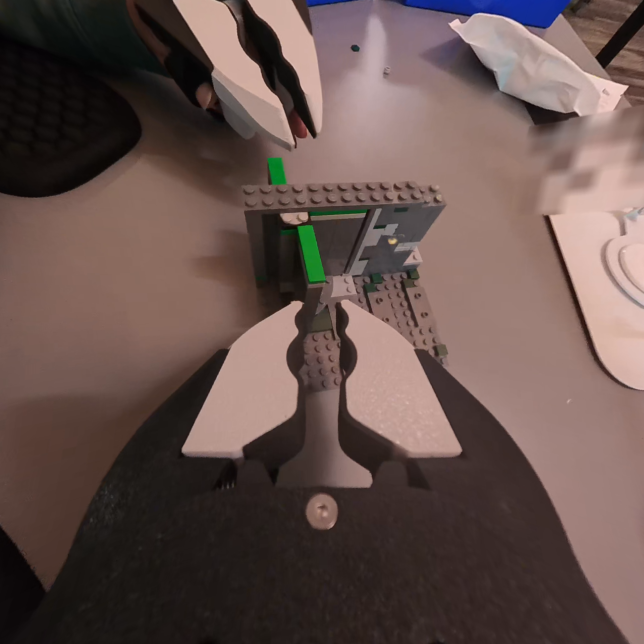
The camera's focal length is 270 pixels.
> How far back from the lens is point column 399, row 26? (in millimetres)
386 millimetres
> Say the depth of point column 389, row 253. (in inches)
7.3 inches
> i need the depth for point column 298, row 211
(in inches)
5.3 inches
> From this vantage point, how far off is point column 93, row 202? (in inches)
8.1 inches
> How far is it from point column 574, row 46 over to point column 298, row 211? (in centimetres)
67.2 centimetres
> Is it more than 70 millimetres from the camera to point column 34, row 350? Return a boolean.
true
